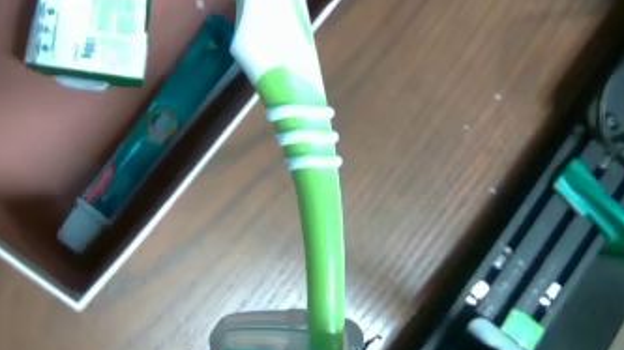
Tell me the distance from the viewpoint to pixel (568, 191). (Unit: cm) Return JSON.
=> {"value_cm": 37.0}
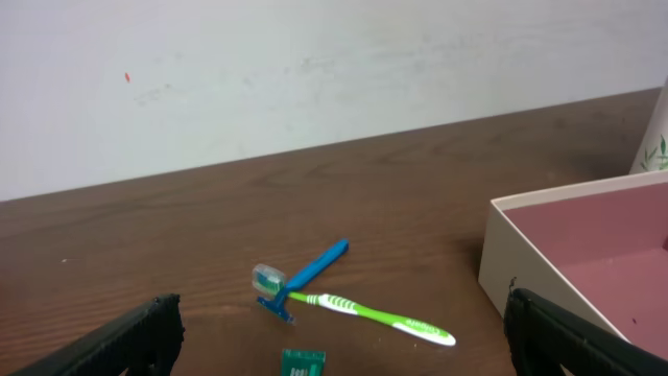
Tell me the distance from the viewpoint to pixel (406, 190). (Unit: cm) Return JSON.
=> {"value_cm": 46.6}
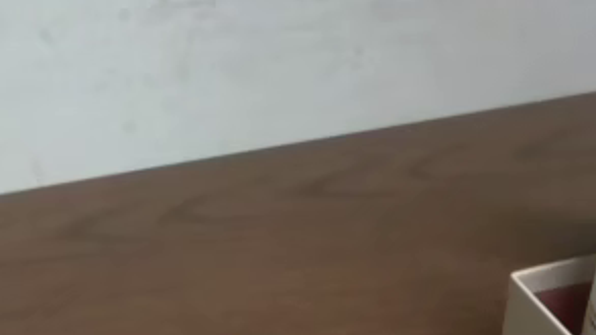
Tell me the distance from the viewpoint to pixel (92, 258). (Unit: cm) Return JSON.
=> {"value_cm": 47.3}
